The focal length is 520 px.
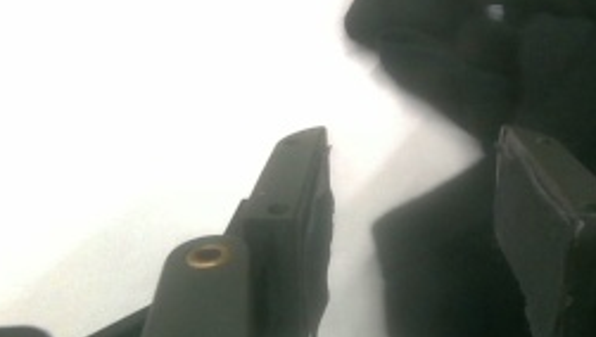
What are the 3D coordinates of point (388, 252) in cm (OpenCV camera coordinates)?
(2.8, 2.6, 15.7)

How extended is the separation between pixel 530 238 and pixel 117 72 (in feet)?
0.502

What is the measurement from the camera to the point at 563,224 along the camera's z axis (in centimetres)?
6.9

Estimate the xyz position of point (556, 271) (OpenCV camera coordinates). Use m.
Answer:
(0.037, 0.015, 0.071)

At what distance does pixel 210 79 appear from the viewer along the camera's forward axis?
187 millimetres

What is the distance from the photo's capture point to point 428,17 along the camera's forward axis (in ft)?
0.586

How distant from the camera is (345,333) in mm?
149

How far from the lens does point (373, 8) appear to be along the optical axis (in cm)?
18.7

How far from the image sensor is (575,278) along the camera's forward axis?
0.068 metres

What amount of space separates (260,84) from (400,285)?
8.6cm

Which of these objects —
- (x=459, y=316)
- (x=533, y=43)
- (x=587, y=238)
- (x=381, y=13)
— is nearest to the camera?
(x=587, y=238)

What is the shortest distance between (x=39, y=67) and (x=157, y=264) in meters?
0.084

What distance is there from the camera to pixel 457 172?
16.9 cm

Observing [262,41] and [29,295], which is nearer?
[29,295]

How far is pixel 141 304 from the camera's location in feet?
0.497

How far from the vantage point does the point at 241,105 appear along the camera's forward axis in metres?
0.182

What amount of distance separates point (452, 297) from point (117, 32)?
14.8cm

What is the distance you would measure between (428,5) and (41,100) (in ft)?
0.444

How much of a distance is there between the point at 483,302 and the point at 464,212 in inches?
1.19

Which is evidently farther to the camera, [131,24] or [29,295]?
[131,24]

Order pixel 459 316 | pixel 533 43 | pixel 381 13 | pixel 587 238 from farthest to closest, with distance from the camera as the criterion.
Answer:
pixel 381 13 → pixel 533 43 → pixel 459 316 → pixel 587 238

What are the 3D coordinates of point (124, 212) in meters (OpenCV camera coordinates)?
(-0.051, 0.013, 0.164)

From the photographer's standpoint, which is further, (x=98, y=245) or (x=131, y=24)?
(x=131, y=24)
